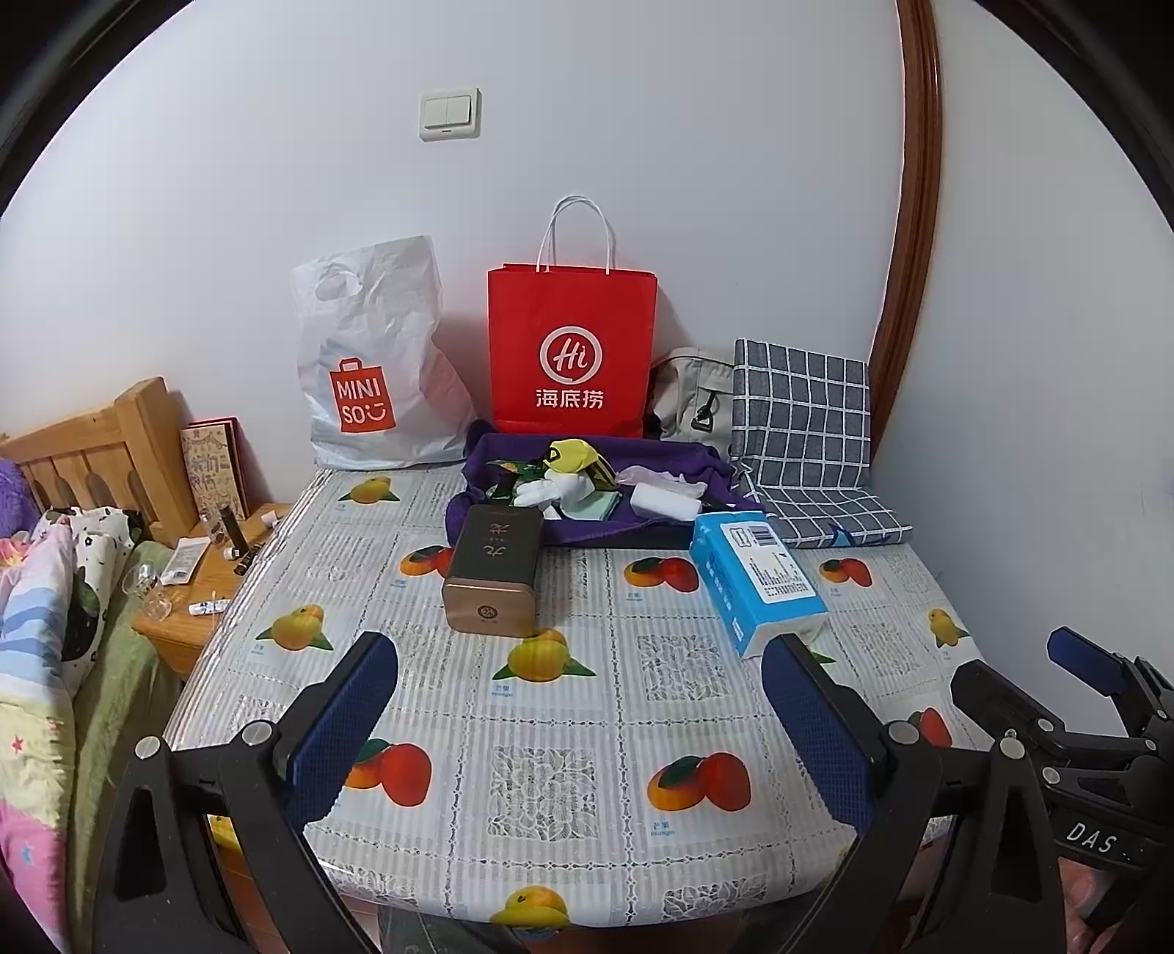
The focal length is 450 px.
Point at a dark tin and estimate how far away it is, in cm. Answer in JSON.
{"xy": [494, 569], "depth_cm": 38.9}
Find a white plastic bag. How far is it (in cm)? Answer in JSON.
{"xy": [371, 368], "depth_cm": 49.8}
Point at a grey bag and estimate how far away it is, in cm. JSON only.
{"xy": [690, 393], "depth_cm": 65.4}
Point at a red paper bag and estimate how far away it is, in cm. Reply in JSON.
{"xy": [573, 346], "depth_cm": 59.2}
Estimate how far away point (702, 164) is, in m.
0.525
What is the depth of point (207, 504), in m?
0.733
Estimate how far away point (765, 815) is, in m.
0.266
